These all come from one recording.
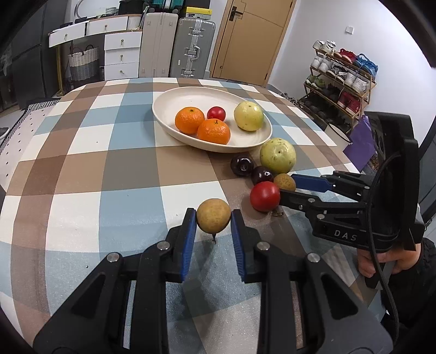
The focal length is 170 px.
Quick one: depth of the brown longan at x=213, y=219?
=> 4.4 inches
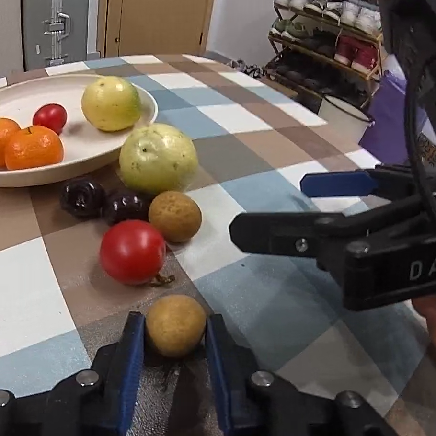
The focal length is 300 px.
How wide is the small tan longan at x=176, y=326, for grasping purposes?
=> 1.0 inches
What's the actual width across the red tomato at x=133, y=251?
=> 1.2 inches
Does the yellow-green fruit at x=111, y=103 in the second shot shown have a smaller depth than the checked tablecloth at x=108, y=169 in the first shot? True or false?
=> false
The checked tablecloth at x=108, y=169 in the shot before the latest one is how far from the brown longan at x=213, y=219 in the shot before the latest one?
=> 5.4 inches
